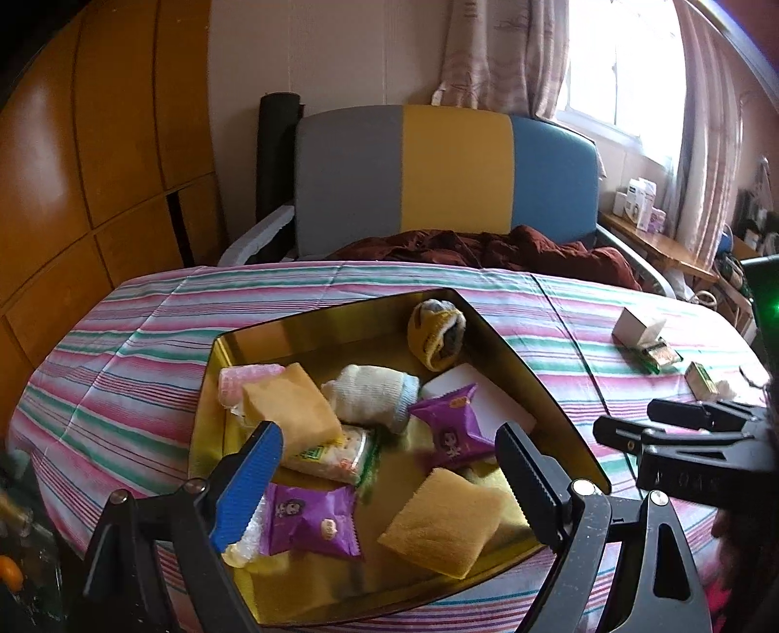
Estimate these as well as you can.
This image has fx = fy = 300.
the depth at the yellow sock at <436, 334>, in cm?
It's roughly 28.8 centimetres from the lens.
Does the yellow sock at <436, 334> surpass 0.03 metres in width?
yes
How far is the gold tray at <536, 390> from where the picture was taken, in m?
Roughly 0.228 metres from the viewpoint.
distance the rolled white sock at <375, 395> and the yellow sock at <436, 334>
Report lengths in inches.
~3.6 inches
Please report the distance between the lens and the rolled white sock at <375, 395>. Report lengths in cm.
It's roughly 23.9 centimetres from the lens.
